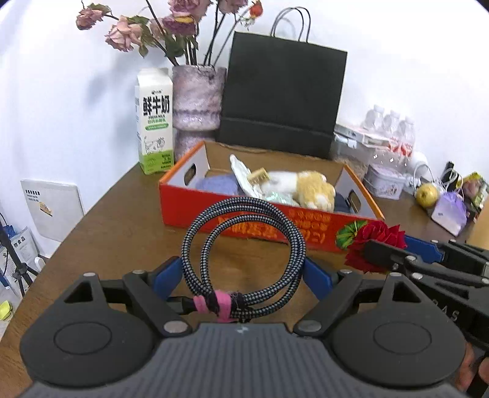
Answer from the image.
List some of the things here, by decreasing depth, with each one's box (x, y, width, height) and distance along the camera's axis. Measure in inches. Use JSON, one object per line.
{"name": "clear plastic bottle", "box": [381, 110, 19, 28], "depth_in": 20.6}
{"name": "clear plastic bottle", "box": [400, 116, 16, 43], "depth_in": 20.5}
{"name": "clear plastic bottle", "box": [362, 105, 22, 26], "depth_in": 20.5}
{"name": "clear plastic container", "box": [330, 133, 46, 48], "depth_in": 18.9}
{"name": "yellow round fruit", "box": [416, 183, 23, 25], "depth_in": 18.3}
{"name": "black paper bag", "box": [217, 32, 130, 126], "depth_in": 17.1}
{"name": "purple ceramic vase", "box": [172, 65, 54, 66], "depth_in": 16.6}
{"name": "milk carton", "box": [135, 68, 39, 107], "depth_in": 15.2}
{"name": "pink dried flower", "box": [149, 18, 15, 22], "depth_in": 14.5}
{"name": "yellow white plush toy", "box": [261, 171, 75, 41], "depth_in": 13.1}
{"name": "red cardboard box", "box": [159, 141, 225, 111], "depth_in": 11.9}
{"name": "pink dried flower", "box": [163, 15, 33, 21], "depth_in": 11.7}
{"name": "pink dried flower", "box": [105, 16, 37, 36], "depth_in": 10.6}

